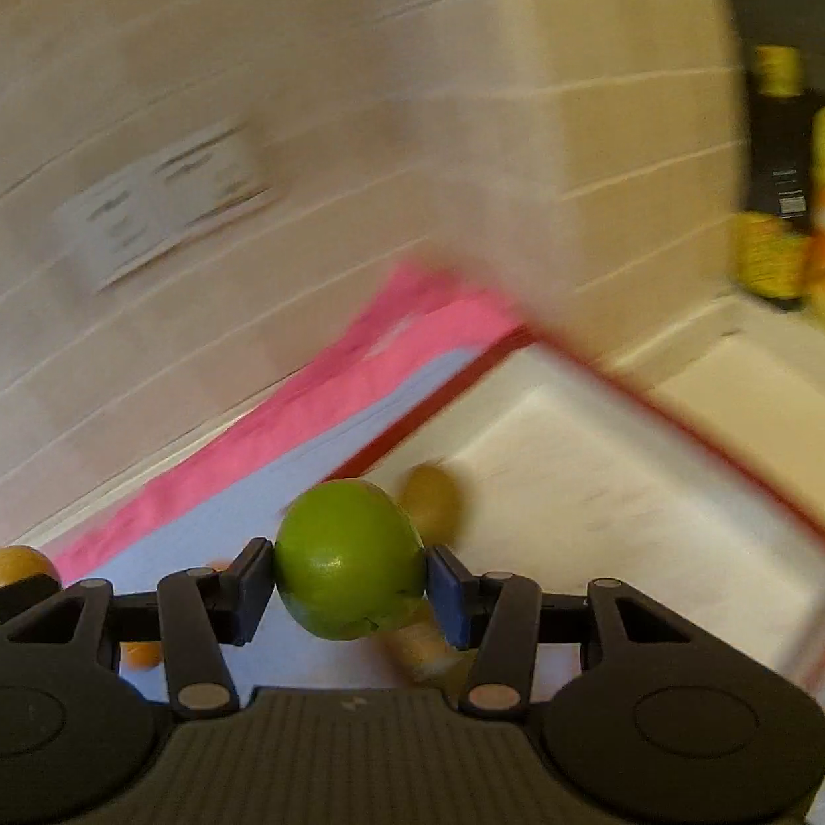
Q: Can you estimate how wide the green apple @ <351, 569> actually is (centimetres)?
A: 4.0 centimetres
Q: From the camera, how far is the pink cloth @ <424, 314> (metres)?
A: 0.480 metres
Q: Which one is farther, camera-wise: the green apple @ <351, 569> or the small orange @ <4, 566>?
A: The small orange
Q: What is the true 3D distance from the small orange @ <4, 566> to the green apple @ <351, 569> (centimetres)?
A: 15.6 centimetres
